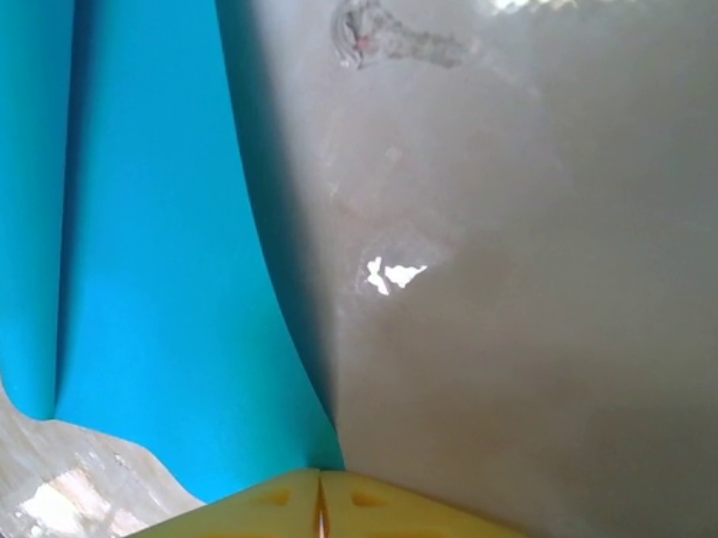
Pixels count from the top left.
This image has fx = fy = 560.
am i right that the small scuff at pixel (x=387, y=34) is further from camera than the sheet at pixel (x=137, y=221)
Return a boolean. false
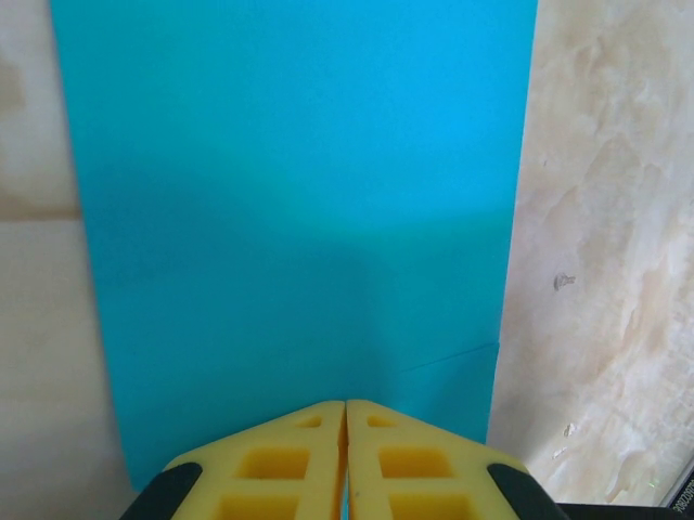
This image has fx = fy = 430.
am i right that the paper at pixel (x=293, y=195) is further from camera than the point at (x=447, y=413)
Return a boolean. false
